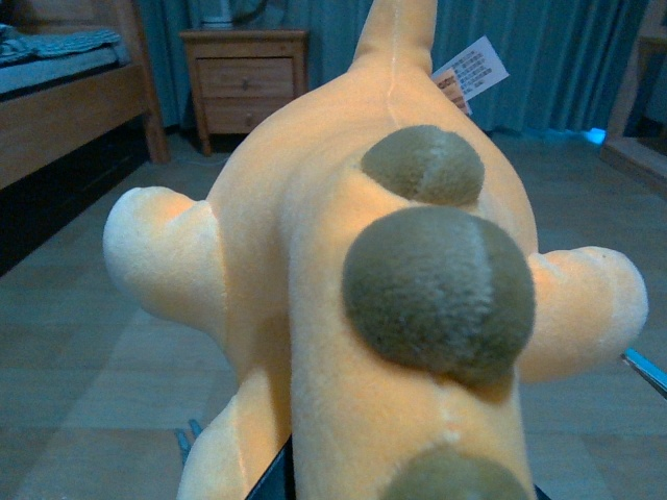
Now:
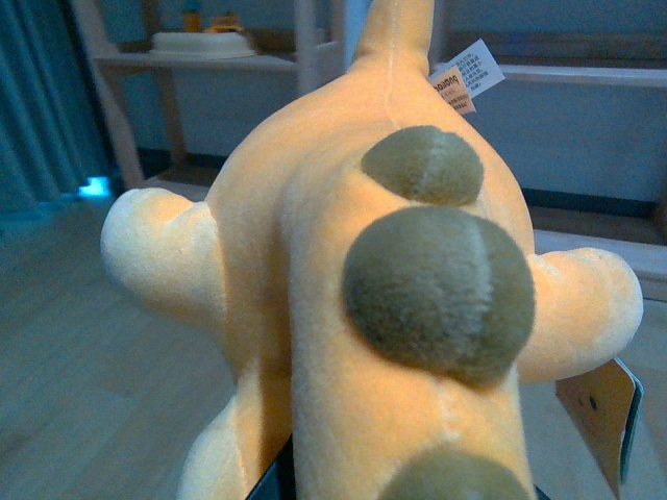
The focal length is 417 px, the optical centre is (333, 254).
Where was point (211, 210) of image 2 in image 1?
[212, 209]
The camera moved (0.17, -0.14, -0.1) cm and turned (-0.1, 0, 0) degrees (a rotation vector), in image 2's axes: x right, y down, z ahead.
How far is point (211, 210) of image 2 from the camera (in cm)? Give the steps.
Same point in image 1: (212, 209)
Lens distortion: small
With the camera's turn undone = (212, 209) rotated by (0.1, 0, 0) degrees = (212, 208)
Disparity in y = 208 - 210 = -2 px, too small to triangulate
Depth by eye ~ 12.0 cm
